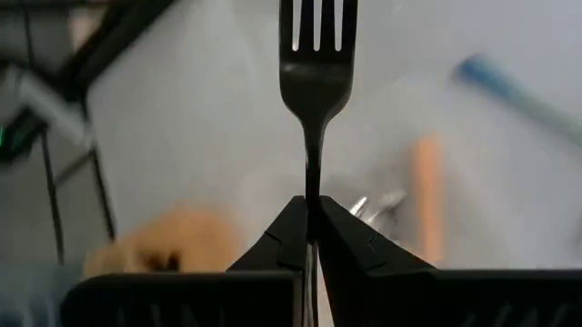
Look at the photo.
Does the camera see the spot at pixel (342, 203) at a greater distance than the black fork near (315, 84)? Return a boolean.
true
Let me know the depth of the spot at pixel (153, 84). Round it.
around 18 inches
What's the distance from my viewpoint to the spot at pixel (386, 205)? Round it.
around 11 inches
Camera distance of the spot at pixel (43, 146)? Round it.
around 23 inches
From the camera's point of view, is the spot at pixel (99, 24) more than 50 inches away? Return a boolean.
false
Work out how far the spot at pixel (127, 152) is from the camera's viewpoint. Round it.
around 18 inches
Please estimate how far the spot at pixel (153, 84) lies from the black fork near (315, 84). Round it.
around 17 inches
Estimate depth: the spot at pixel (59, 47). Round it.
around 22 inches
